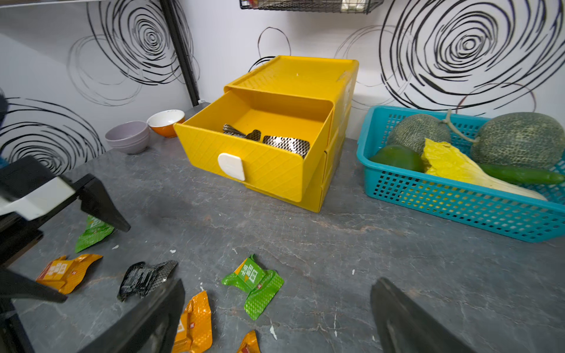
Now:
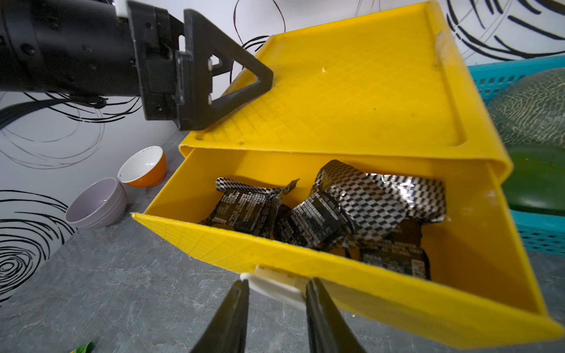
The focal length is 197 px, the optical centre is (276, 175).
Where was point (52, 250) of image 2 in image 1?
[77, 163]
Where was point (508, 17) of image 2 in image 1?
[410, 83]
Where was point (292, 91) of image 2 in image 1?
[280, 79]
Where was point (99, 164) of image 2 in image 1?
[130, 113]
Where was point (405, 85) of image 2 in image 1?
[323, 85]
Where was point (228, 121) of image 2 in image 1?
[248, 83]
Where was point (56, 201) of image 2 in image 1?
[92, 129]
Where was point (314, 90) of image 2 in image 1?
[289, 80]
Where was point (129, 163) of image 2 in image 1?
[156, 116]
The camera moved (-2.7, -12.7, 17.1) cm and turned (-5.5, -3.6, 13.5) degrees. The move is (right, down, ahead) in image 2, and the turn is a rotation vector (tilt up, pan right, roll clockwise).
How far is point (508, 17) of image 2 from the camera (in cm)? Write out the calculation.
Same point in image 1: (410, 83)
Lens distortion: small, but non-square pixels can throw off triangulation
Estimated depth: about 27.6 cm
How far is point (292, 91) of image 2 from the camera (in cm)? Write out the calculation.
Same point in image 1: (280, 79)
Lens distortion: small, but non-square pixels can throw off triangulation
Estimated depth: about 16.6 cm
